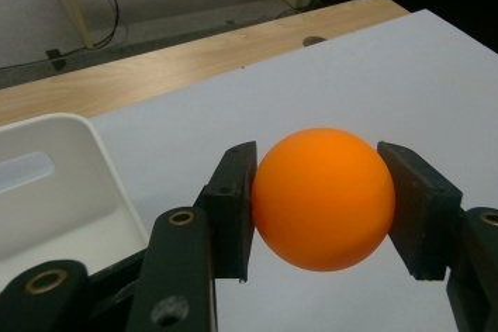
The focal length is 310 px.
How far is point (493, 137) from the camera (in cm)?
37.1
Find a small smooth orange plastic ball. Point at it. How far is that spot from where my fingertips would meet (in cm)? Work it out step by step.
Where the fingertips would meet: at (313, 180), depth ≈ 11.2 cm
Small smooth orange plastic ball: at (324, 196), depth ≈ 7.8 cm
Forward = object depth - fingertip depth = 7.8 - 11.2 = -3.4 cm
Right of the fingertips ≈ 0.0 cm
Down from the fingertips ≈ 0.2 cm
Total distance = √(forward² + right² + down²) = √((-3.4)² + 0.0² + 0.2²) = 3.4 cm
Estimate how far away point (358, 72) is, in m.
0.406
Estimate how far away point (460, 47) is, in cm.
49.1
